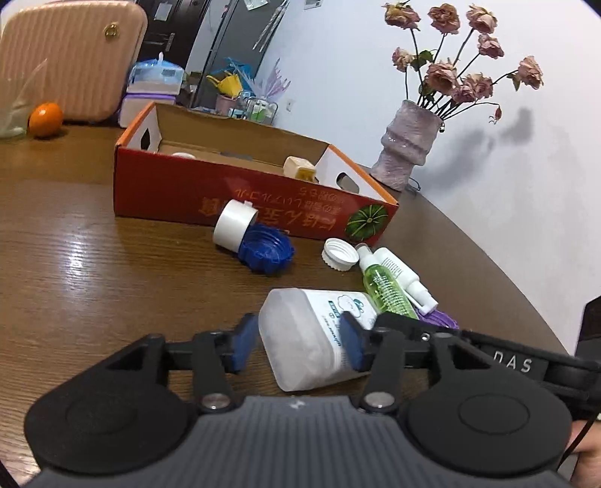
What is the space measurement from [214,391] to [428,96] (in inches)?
28.50

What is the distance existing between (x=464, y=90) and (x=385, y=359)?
2.161 feet

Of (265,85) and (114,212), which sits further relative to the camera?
(265,85)

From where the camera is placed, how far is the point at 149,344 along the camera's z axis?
0.282ft

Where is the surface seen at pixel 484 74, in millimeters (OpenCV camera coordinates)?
(580, -551, 604)

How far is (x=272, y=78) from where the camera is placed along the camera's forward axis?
6.885 feet

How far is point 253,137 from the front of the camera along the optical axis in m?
0.44

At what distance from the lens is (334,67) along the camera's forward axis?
1.35 metres

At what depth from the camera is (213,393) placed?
0.207 feet

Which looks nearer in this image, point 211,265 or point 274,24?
point 211,265

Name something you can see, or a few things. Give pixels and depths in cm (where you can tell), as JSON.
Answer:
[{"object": "translucent white wipes bottle", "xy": [315, 334], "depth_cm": 14.2}, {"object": "white disc", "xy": [184, 155]}, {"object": "red cardboard box", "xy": [225, 199], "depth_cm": 25.5}, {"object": "white tape roll", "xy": [235, 225], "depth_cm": 23.0}]

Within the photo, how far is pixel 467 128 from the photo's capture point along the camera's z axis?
0.69 m

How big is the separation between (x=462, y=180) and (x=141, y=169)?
82.0 cm

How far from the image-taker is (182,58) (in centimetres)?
327.1

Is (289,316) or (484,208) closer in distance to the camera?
(289,316)

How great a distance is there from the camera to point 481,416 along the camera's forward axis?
0.04 metres

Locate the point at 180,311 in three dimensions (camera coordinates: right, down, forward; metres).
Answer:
(-0.083, 0.043, 0.182)

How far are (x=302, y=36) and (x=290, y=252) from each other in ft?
7.23
